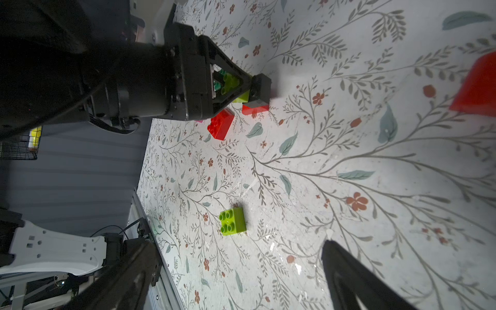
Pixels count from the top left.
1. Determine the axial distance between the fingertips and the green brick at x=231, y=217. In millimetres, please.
around 121 mm
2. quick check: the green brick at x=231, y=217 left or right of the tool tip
left
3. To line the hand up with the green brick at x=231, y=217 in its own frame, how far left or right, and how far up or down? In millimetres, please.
left by 14 mm, down by 102 mm
